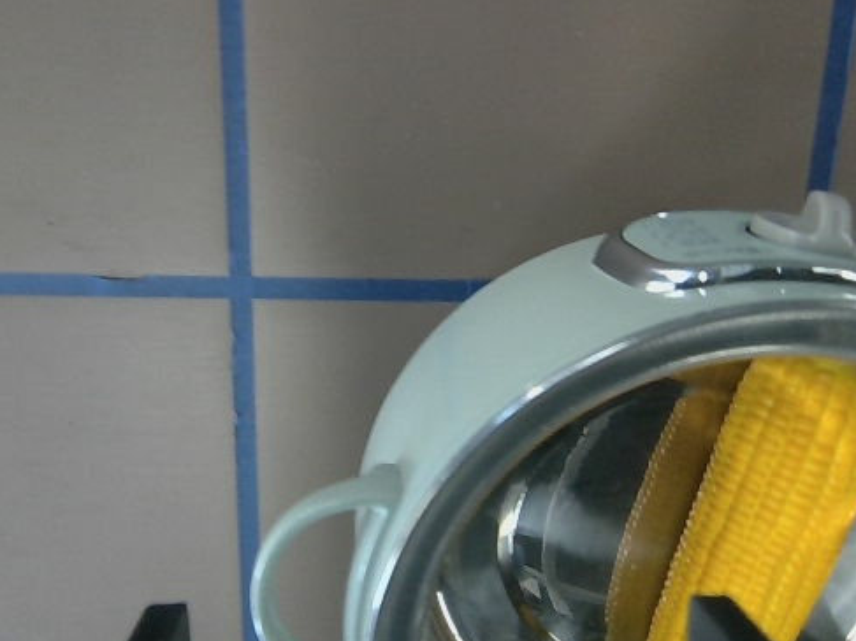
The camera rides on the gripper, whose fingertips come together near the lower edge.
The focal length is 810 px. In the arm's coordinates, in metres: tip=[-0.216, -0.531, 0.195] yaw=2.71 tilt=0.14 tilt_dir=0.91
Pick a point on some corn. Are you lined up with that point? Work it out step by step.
Corn: at (767, 499)
Going straight down, the gripper lands at: (420, 471)
Offset right in the picture ≈ 0.114 m
Offset up in the picture ≈ -0.026 m
Picture right, in the arm's axes = (cos(yaw), sin(yaw)) = (cos(2.71), sin(2.71)) = (-0.908, 0.418)
Picture up, in the arm's axes = (-sin(yaw), cos(yaw)) = (-0.418, -0.908)
Move = offset right · picture right + offset up · picture up = 0.114 · (-0.908, 0.418) + (-0.026) · (-0.418, -0.908) = (-0.093, 0.071) m
Target = tip + move = (-0.216, -0.531) + (-0.093, 0.071) = (-0.309, -0.460) m
Length of the move = √((-0.093)² + 0.071²) = 0.117 m
Lined up (within 0.02 m)? 0.117 ≥ 0.02, so no
